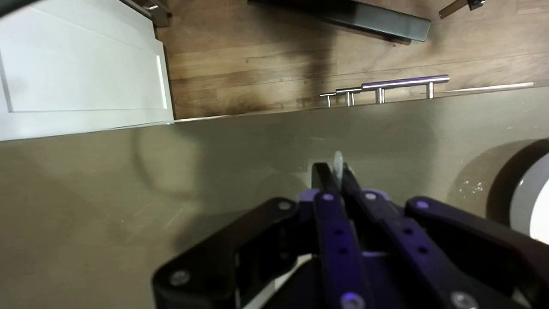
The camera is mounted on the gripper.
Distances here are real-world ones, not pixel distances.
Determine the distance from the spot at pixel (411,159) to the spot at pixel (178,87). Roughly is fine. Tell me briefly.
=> Straight line: 1091 millimeters.
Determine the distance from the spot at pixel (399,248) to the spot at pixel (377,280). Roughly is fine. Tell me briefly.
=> Straight line: 12 millimeters.
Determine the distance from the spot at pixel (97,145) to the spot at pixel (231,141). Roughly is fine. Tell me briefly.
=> Straight line: 158 millimeters.
